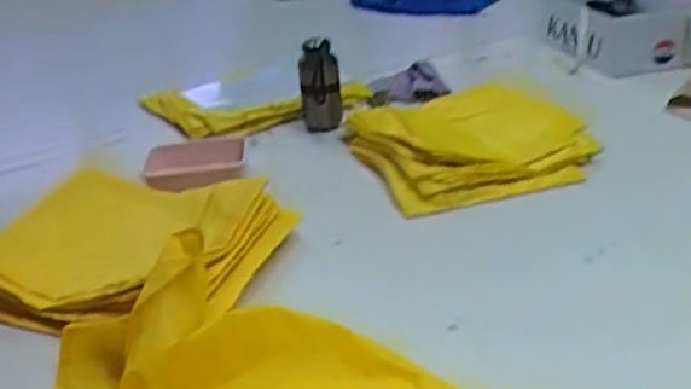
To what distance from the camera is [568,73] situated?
1589 mm

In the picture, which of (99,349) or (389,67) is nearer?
(99,349)

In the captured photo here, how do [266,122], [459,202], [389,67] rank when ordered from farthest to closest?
[389,67]
[266,122]
[459,202]

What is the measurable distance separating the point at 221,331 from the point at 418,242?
0.386m

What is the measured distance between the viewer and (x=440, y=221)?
1.021 m

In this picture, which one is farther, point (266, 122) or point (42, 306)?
point (266, 122)

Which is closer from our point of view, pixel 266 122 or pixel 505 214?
pixel 505 214

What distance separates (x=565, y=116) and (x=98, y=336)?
0.842 meters

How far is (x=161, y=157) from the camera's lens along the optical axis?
44.03 inches

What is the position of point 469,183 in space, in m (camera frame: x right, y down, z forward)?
(0.188, -0.017, 1.069)

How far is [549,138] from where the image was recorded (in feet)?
3.910

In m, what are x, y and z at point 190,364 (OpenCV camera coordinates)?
(-0.147, 0.161, 0.667)

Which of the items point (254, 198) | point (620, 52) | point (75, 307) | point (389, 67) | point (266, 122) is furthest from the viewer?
point (389, 67)

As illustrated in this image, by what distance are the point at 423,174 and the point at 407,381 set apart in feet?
1.502

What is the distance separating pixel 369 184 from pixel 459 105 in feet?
1.028

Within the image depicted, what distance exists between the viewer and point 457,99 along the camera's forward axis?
1.359m

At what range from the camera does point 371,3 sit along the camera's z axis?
2.717 metres

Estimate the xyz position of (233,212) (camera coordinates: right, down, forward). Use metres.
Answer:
(-0.148, 0.023, 0.931)

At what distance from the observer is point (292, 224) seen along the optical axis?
0.965 m

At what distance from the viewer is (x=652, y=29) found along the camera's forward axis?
1586 millimetres

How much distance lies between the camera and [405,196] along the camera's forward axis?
1028 millimetres

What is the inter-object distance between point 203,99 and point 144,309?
92.9cm

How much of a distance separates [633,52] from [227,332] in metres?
1.240
